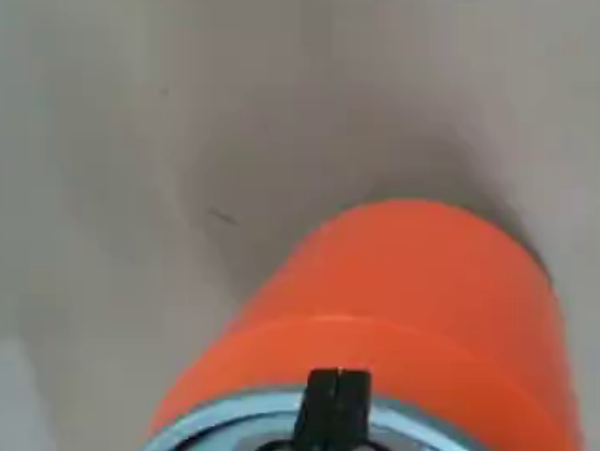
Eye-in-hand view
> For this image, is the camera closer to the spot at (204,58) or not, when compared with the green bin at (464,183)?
I can't tell, because I don't see any green bin.
> distance camera the spot at (291,327)
19.6 cm
> Give a pixel on the bin, and its distance along the optical axis in cm.
(400,296), 22.1 cm
